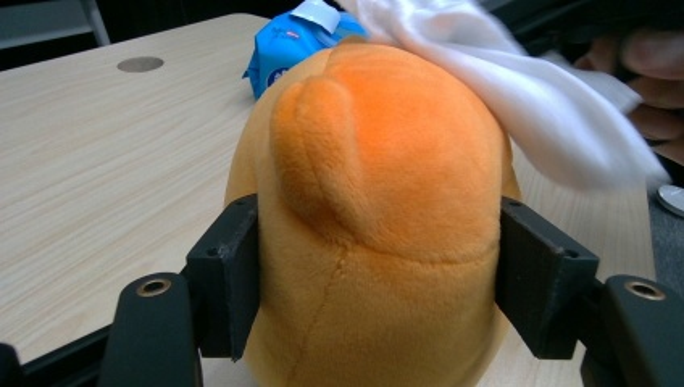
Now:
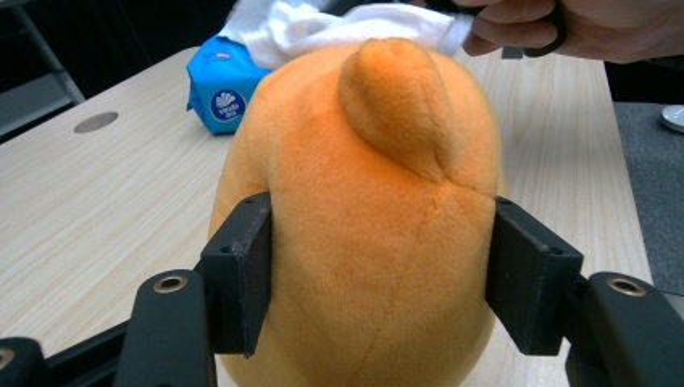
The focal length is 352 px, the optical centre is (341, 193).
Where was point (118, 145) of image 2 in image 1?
[162, 93]
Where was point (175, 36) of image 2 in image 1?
out of view
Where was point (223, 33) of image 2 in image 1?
[296, 12]
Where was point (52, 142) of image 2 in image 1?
[94, 73]
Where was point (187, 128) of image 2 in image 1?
[235, 93]
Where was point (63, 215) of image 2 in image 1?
[103, 149]
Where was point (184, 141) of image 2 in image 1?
[230, 105]
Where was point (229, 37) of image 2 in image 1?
[303, 17]
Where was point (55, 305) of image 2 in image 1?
[92, 236]
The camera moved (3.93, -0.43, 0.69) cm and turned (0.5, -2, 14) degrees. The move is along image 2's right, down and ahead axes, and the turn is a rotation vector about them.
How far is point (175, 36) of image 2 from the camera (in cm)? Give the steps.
Same point in image 1: out of view, so can't triangulate
Depth by eye ≈ 137.4 cm
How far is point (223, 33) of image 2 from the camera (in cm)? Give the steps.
Same point in image 1: (296, 12)
Lens distortion: small
Without the rotation = (296, 12) rotated by (-0.5, 2, -14) degrees = (267, 31)
Shift in x = 267 - 223 = 44 px
Pixels from centre = 267 - 341 = -74 px
Depth = (focal length * move right - pixels from centre * move ahead) / shift = (352 * 3.93 - (-74) * 0.69) / 44 = (1383.36 - (-51.06)) / 44 = 1434.42 / 44 = 32.6 cm
